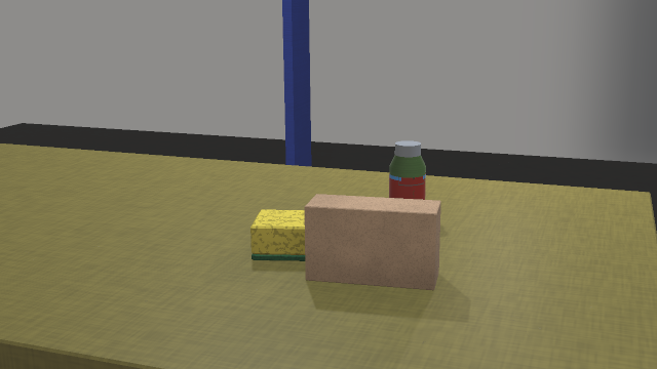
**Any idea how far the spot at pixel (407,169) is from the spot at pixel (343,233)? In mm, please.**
205

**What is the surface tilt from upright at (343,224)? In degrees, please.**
0

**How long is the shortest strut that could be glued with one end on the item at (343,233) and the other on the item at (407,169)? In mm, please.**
158

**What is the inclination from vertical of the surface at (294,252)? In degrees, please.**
2

